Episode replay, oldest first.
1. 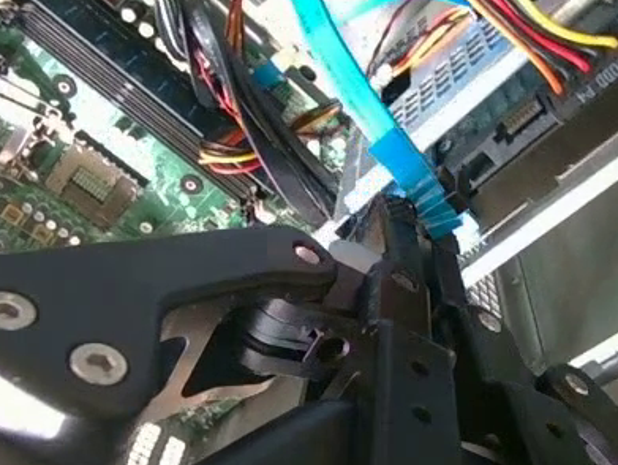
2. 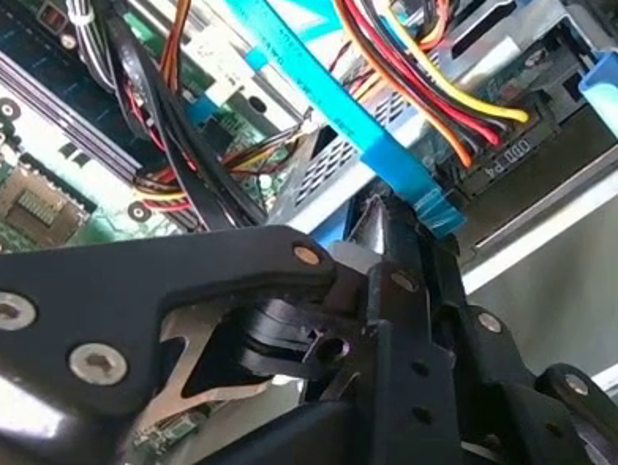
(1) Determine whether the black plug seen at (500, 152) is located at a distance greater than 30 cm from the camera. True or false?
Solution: False.
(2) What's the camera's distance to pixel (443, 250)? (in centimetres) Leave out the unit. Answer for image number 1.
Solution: 14.5
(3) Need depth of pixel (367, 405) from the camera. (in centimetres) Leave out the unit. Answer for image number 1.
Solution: 8.2
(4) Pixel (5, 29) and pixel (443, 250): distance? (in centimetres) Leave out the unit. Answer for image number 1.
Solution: 24.5
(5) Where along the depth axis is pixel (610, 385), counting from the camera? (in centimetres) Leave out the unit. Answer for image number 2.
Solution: 15.3
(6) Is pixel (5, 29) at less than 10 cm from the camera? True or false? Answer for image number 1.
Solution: False.
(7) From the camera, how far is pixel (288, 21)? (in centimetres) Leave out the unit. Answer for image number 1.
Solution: 24.5
